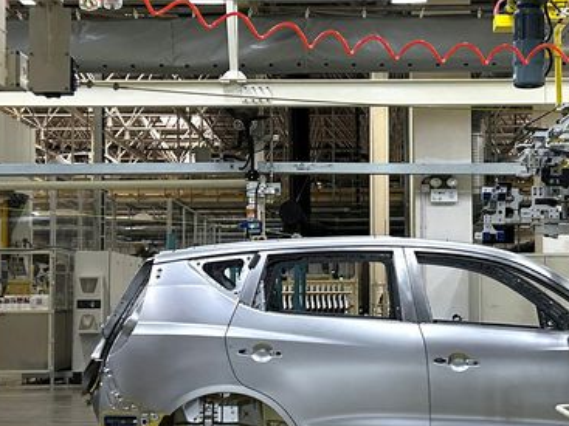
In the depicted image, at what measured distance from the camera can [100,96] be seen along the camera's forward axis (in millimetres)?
11333

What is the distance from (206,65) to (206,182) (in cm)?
435

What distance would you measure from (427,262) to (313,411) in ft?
3.41

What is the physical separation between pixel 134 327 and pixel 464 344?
1.71m

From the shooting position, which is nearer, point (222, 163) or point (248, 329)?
point (248, 329)

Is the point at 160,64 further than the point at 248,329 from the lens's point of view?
Yes

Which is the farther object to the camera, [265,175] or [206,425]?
[265,175]

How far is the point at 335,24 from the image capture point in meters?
10.2

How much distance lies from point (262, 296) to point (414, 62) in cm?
561

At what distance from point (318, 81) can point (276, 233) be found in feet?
25.1

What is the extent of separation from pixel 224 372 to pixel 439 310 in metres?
7.27

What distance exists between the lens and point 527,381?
4997mm

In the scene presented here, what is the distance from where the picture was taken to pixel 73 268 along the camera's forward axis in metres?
16.3

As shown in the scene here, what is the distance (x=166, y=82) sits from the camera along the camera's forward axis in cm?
1094

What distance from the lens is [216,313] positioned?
5305 mm

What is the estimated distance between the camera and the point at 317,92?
1120 cm

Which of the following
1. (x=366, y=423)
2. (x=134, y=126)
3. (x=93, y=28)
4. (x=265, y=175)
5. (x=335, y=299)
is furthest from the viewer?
(x=134, y=126)

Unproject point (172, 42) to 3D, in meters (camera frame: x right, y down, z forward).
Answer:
(-1.12, -1.71, 10.33)

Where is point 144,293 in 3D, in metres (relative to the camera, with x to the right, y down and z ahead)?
(-0.75, 0.43, 5.45)

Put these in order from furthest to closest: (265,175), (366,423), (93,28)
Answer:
(265,175)
(93,28)
(366,423)

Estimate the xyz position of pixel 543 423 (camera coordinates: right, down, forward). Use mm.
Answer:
(1293, 1053, 4965)

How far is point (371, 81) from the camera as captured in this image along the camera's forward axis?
11460mm

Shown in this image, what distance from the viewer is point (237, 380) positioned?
5171 millimetres
